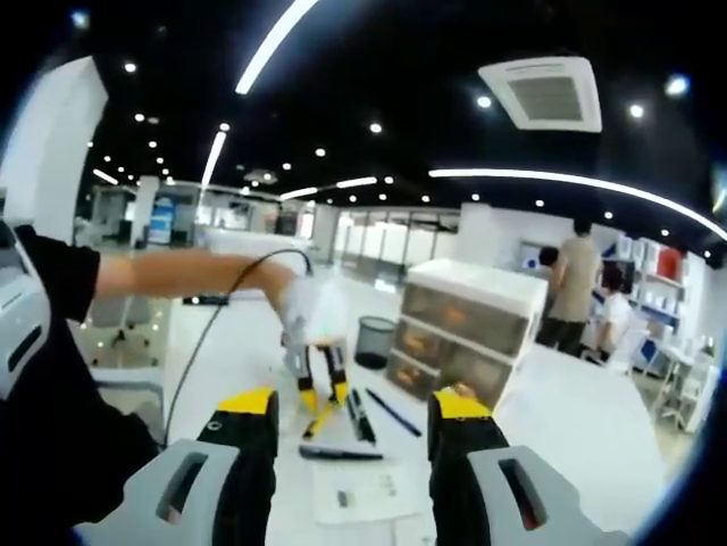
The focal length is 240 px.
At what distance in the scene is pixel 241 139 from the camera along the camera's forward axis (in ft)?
10.919

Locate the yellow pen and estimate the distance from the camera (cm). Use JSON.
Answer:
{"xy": [322, 420], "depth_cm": 30.3}

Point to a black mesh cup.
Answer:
(369, 341)

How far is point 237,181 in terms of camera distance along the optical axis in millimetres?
5008

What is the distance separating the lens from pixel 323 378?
1.380 feet

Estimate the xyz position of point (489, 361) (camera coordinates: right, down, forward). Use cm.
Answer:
(18.4, 11.1, 28.9)

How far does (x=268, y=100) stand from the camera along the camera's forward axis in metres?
2.284

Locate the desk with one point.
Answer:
[579, 415]

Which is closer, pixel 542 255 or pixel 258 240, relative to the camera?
pixel 258 240

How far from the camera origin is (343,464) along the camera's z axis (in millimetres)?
223

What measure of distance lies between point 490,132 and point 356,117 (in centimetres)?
173.6

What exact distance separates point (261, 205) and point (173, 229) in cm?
239.3

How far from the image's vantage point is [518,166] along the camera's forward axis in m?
2.730

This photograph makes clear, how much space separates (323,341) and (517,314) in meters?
0.245

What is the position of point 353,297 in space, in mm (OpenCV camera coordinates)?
(-18, 73, 1139)

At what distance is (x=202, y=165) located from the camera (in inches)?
167.79

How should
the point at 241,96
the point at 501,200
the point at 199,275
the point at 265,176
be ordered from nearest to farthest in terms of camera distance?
the point at 199,275
the point at 241,96
the point at 501,200
the point at 265,176

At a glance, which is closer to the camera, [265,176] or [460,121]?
[460,121]

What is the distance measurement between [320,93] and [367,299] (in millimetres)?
2541

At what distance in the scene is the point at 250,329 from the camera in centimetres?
56.6
